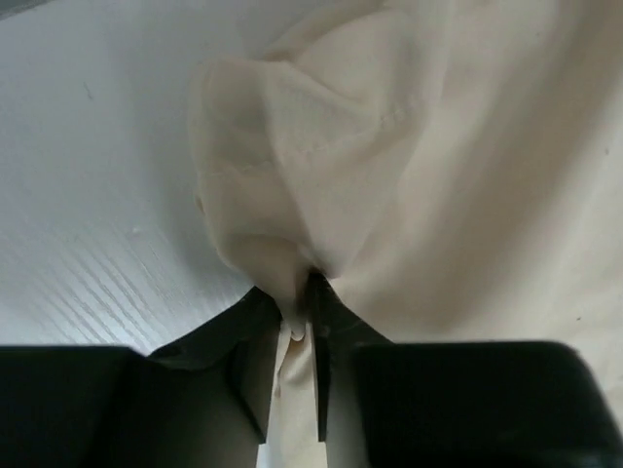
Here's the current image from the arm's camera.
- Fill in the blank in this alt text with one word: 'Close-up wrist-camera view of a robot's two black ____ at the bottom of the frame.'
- Fingers
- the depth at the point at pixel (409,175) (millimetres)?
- about 149 millimeters
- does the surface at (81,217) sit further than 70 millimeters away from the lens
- yes
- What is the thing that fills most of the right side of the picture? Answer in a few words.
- Beige fabric
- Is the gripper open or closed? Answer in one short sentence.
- The gripper is mostly closed, with its fingertips pinched together.
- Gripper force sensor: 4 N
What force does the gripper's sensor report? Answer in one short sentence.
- The gripper's force sensor reads 4 N.
